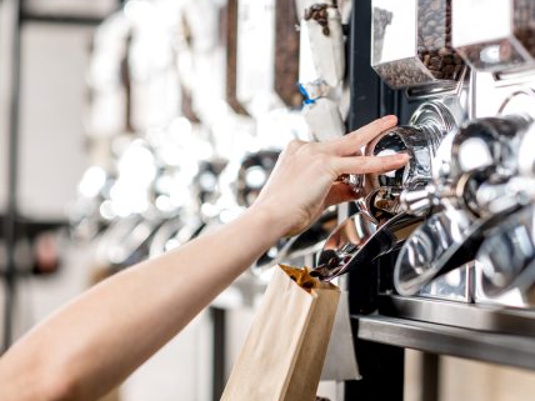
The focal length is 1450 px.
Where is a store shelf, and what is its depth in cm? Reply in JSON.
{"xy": [531, 351], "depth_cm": 151.3}
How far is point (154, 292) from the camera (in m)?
1.727
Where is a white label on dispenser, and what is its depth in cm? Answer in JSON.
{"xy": [255, 43], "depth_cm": 225.4}
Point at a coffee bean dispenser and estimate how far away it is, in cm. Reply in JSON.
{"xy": [389, 193], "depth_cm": 176.3}
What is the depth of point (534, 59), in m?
1.560
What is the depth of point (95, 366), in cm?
170.9
